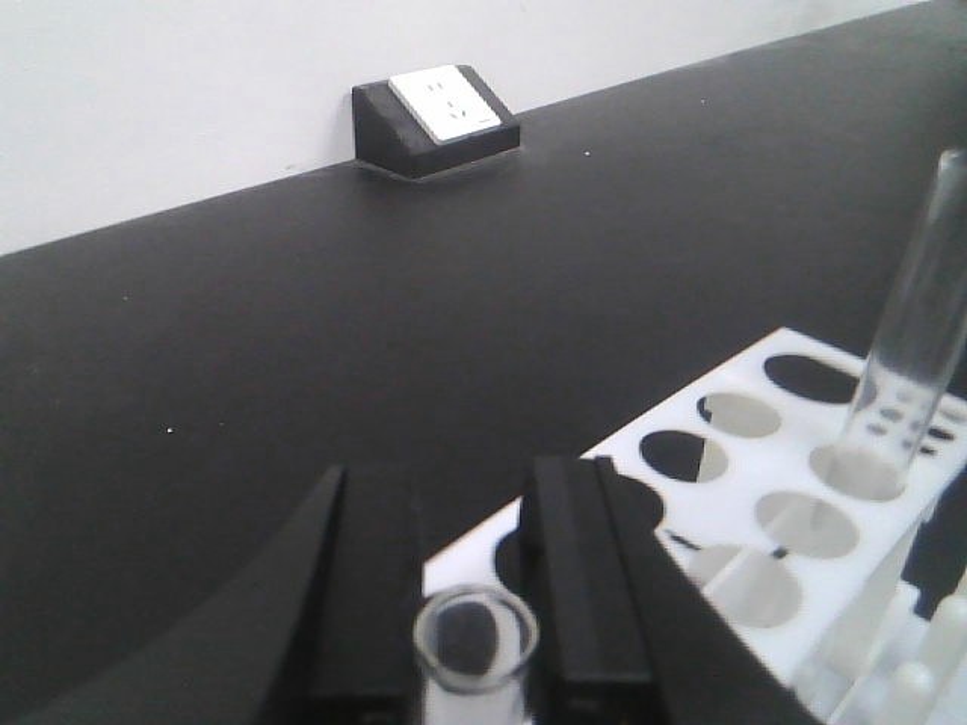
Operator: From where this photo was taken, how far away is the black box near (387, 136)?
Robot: around 699 mm
